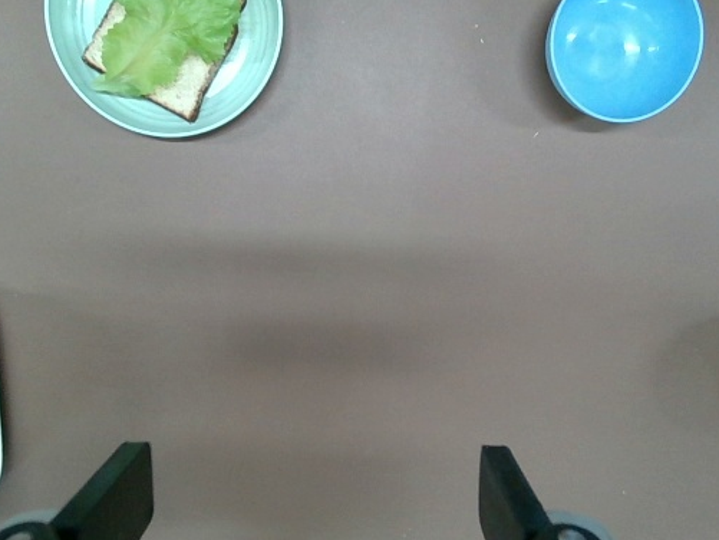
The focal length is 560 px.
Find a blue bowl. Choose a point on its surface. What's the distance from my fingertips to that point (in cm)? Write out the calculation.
Where the fingertips would meet: at (318, 457), depth ≈ 16.4 cm
Blue bowl: at (624, 39), depth ≈ 51.2 cm
Ahead = object depth - fingertip depth = 51.2 - 16.4 = 34.8 cm
Right of the fingertips ≈ 26.2 cm
Down from the fingertips ≈ -25.5 cm
Distance = √(ahead² + right² + down²) = √(34.8² + 26.2² + (-25.5)²) = 50.5 cm
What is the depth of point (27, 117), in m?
0.50
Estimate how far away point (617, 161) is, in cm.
53.5
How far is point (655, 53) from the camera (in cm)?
50.8
